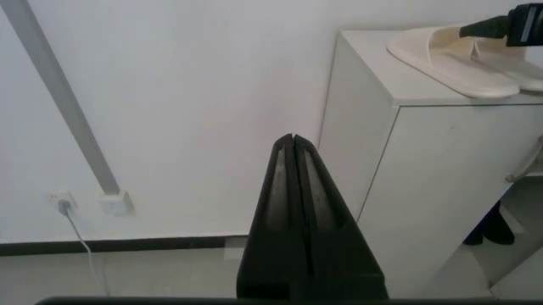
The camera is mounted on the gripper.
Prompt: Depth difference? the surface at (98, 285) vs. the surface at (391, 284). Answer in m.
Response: ~0.137 metres

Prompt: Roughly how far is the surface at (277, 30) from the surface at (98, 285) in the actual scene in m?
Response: ~0.811 metres

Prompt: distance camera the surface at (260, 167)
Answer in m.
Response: ~0.659 metres

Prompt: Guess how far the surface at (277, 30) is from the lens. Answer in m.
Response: ~0.477 metres

